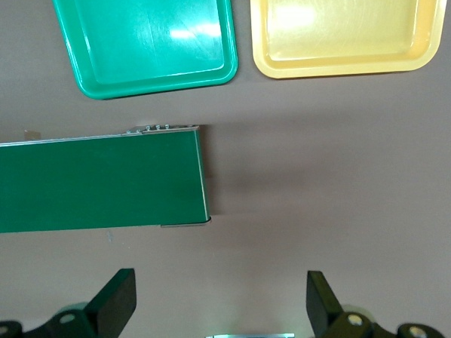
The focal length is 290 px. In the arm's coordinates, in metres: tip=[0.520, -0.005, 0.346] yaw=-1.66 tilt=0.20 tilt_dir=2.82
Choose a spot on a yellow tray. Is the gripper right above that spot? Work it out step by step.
Yellow tray: pixel (346, 27)
Spot straight below the gripper: (244, 144)
Offset right in the image ≈ 0.155 m
Offset up in the image ≈ 0.179 m
Image right, in the arm's axes = (cos(yaw), sin(yaw)) = (cos(-1.66), sin(-1.66)) = (-0.089, -0.996)
Image up, in the arm's axes = (-sin(yaw), cos(yaw)) = (0.996, -0.089)
Move = offset right · image right + offset up · image up = 0.155 · (-0.089, -0.996) + 0.179 · (0.996, -0.089) = (0.164, -0.170) m
Goal = tip + move = (0.520, -0.005) + (0.164, -0.170) = (0.684, -0.175) m
Distance to move = √(0.164² + (-0.170)²) = 0.236 m
Lined up (within 0.02 m)? 0.236 ≥ 0.02, so no
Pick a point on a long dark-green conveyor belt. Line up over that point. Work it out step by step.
Long dark-green conveyor belt: pixel (98, 182)
Spot straight below the gripper: (244, 144)
Offset right in the image ≈ -0.225 m
Offset up in the image ≈ -0.044 m
Image right, in the arm's axes = (cos(yaw), sin(yaw)) = (cos(-1.66), sin(-1.66)) = (-0.089, -0.996)
Image up, in the arm's axes = (-sin(yaw), cos(yaw)) = (0.996, -0.089)
Move = offset right · image right + offset up · image up = -0.225 · (-0.089, -0.996) + (-0.044) · (0.996, -0.089) = (-0.024, 0.228) m
Goal = tip + move = (0.520, -0.005) + (-0.024, 0.228) = (0.496, 0.223) m
Distance to move = √((-0.024)² + 0.228²) = 0.229 m
Lined up already (within 0.02 m)? 0.229 ≥ 0.02, so no
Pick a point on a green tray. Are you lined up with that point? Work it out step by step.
Green tray: pixel (148, 38)
Spot straight below the gripper: (244, 144)
Offset right in the image ≈ -0.146 m
Offset up in the image ≈ 0.170 m
Image right, in the arm's axes = (cos(yaw), sin(yaw)) = (cos(-1.66), sin(-1.66)) = (-0.089, -0.996)
Image up, in the arm's axes = (-sin(yaw), cos(yaw)) = (0.996, -0.089)
Move = offset right · image right + offset up · image up = -0.146 · (-0.089, -0.996) + 0.170 · (0.996, -0.089) = (0.182, 0.130) m
Goal = tip + move = (0.520, -0.005) + (0.182, 0.130) = (0.702, 0.125) m
Distance to move = √(0.182² + 0.130²) = 0.224 m
Lined up (within 0.02 m)? 0.224 ≥ 0.02, so no
